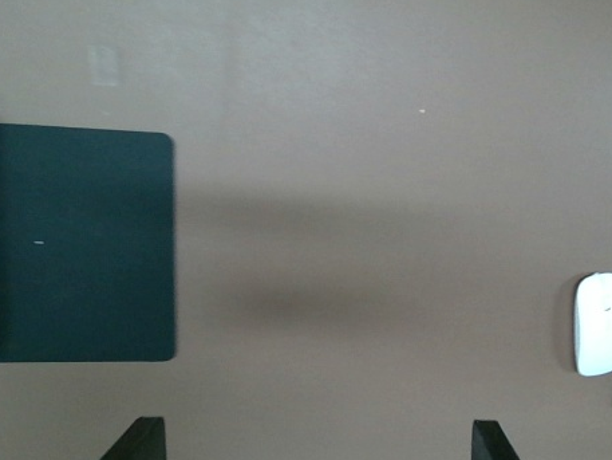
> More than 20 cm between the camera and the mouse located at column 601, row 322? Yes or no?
Yes
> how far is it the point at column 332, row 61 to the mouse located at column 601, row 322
About 36.7 cm
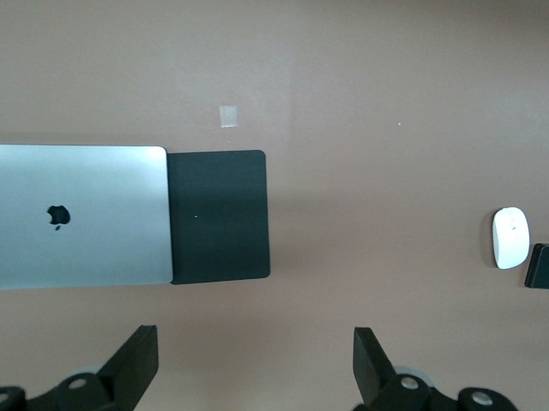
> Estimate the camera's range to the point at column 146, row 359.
About 13.9 cm
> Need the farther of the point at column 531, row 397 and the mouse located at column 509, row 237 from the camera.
The point at column 531, row 397
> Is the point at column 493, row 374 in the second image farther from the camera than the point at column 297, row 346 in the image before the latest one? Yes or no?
Yes
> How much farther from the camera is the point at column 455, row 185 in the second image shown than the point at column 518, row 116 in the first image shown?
8.9 cm
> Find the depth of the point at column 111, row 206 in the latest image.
About 47.9 cm
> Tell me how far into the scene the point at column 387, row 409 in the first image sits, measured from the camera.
About 52.0 cm
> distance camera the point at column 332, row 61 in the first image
About 44.6 cm
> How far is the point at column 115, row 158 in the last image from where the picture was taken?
About 46.8 cm
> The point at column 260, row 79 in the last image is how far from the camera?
About 48.3 cm
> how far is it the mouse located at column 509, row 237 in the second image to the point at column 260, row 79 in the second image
About 49.4 cm
